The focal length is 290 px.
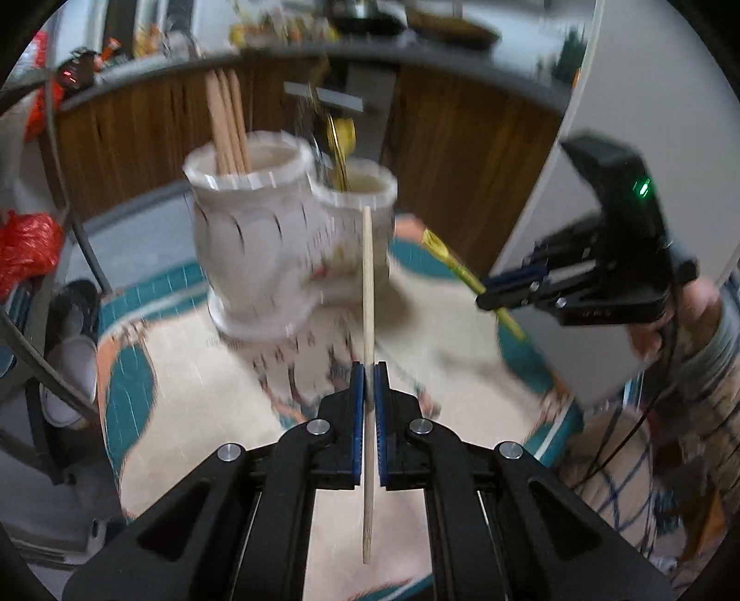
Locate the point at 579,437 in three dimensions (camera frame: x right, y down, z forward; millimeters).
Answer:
(225, 142, 214)

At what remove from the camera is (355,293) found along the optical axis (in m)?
0.268

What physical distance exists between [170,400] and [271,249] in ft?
0.506

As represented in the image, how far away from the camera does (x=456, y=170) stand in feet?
1.734

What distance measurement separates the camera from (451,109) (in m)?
0.464

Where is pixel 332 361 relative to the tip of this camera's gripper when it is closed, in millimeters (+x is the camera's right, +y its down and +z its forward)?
(-29, 15, 111)

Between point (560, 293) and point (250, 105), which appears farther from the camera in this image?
point (250, 105)

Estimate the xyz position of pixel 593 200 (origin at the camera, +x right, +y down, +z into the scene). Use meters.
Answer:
(0.292, -0.133, 0.262)

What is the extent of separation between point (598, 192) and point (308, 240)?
199 millimetres

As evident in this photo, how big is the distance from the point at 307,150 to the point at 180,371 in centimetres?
20.4

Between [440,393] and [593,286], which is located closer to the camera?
[593,286]

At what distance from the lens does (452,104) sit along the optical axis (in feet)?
1.498

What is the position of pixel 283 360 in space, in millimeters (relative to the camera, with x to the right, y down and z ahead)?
(-71, 48, 234)

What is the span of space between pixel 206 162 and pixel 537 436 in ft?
1.172

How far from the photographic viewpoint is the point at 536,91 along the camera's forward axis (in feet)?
0.978

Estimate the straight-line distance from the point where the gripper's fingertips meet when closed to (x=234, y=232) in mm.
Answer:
110

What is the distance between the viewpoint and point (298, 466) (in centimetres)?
6.2

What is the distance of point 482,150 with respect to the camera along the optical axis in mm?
460

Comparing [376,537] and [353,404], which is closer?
[353,404]

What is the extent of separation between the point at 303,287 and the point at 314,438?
15.7cm

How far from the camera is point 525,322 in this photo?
41.0cm

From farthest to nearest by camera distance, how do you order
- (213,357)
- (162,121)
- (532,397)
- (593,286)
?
1. (162,121)
2. (532,397)
3. (213,357)
4. (593,286)

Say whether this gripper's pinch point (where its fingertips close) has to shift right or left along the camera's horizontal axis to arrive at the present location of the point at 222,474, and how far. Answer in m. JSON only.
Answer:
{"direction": "left", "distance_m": 0.036}

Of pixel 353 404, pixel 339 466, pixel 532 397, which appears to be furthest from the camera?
pixel 532 397

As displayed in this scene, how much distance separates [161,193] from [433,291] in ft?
5.167

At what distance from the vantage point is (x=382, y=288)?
312 mm

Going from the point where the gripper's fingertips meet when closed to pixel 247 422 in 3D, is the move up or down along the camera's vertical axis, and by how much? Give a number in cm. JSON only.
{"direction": "down", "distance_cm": 5.6}
